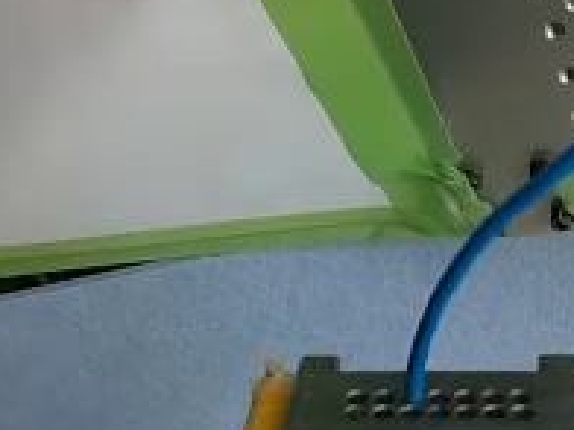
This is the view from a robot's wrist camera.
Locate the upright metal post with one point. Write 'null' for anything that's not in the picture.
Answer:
null
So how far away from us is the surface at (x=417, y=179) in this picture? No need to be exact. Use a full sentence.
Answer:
Seen from the camera, the surface at (x=417, y=179) lies at a depth of 37 centimeters.
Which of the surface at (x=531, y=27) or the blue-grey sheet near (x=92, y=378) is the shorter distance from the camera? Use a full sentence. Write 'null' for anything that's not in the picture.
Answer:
Comparing the surface at (x=531, y=27) with the blue-grey sheet near (x=92, y=378), the nearer to the camera is the surface at (x=531, y=27).
